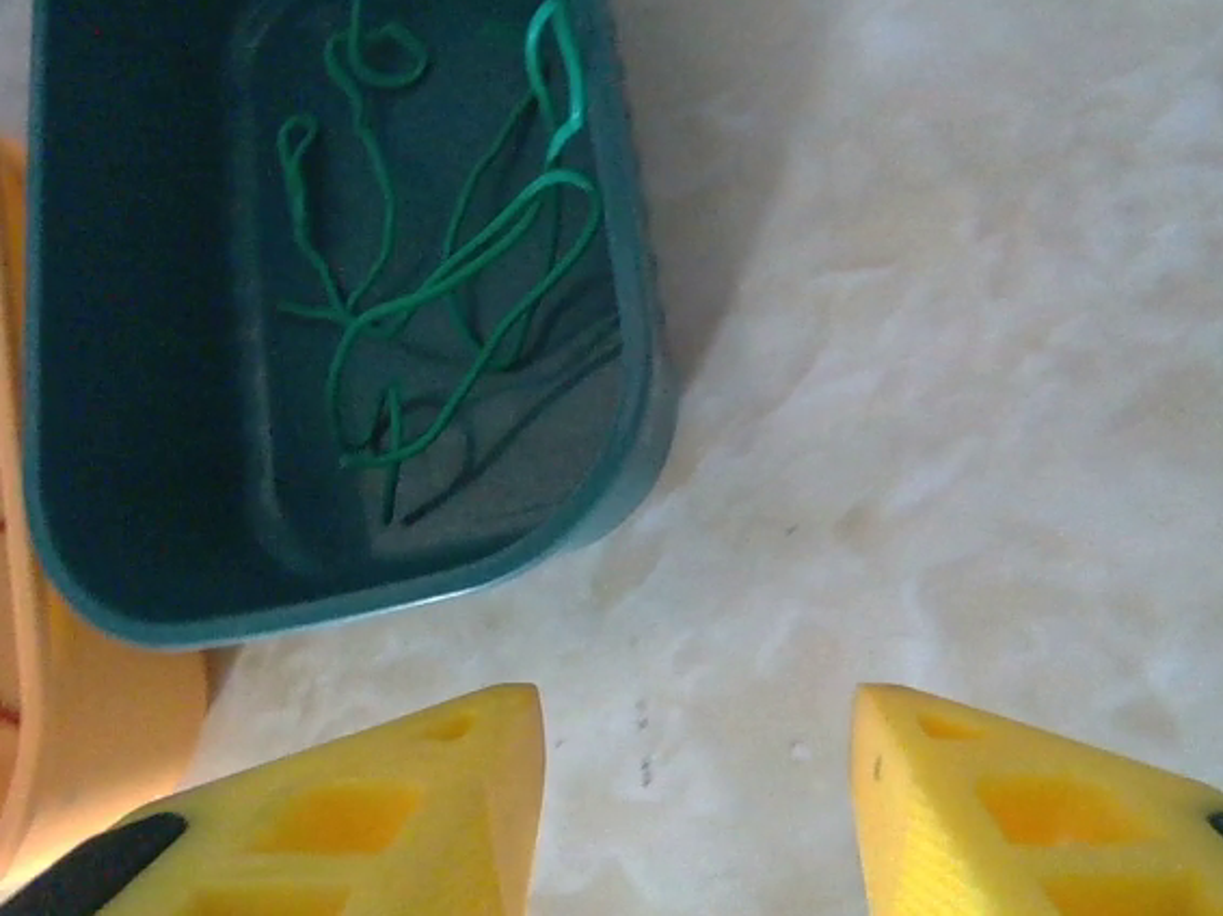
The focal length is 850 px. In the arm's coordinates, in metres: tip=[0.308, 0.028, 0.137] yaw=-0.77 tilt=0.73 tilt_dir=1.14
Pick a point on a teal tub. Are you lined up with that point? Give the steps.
Teal tub: at (627, 344)
Going straight down, the gripper lands at: (838, 656)
Error right in the picture ≈ -0.033 m
Error up in the picture ≈ 0.066 m
Picture right, in the arm's axes = (cos(yaw), sin(yaw)) = (cos(-0.77), sin(-0.77)) = (0.718, -0.696)
Picture up, in the arm's axes = (-sin(yaw), cos(yaw)) = (0.696, 0.718)
Move = error right × picture right + error up × picture up = -0.033 × (0.718, -0.696) + 0.066 × (0.696, 0.718) = (0.022, 0.070) m
New position = tip + move = (0.308, 0.028) + (0.022, 0.070) = (0.330, 0.098) m
Length of the move = √(0.022² + 0.070²) = 0.073 m
Lined up (within 0.02 m)? 0.073 ≥ 0.02, so no
